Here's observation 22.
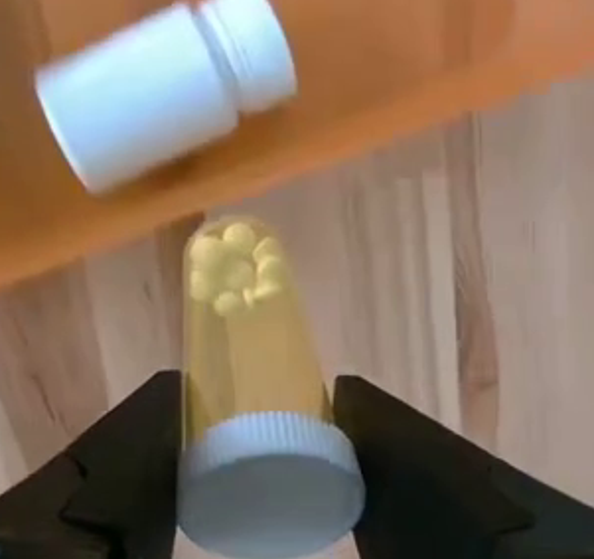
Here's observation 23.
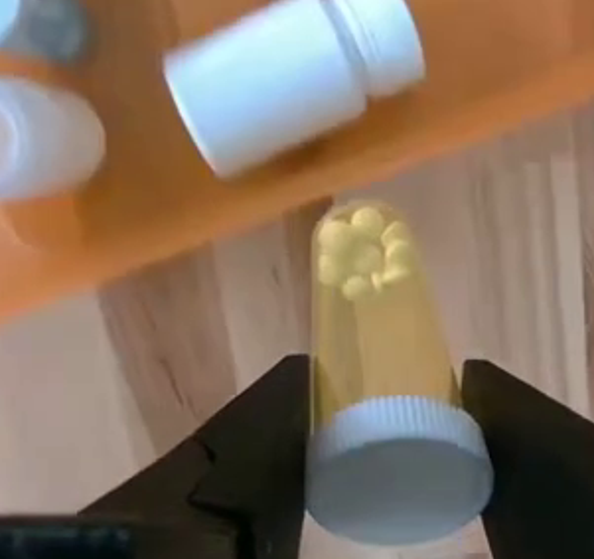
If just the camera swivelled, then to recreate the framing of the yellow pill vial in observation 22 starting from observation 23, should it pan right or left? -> right
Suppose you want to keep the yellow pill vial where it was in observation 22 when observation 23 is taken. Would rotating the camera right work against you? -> no
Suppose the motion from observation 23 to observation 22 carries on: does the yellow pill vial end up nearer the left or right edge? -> left
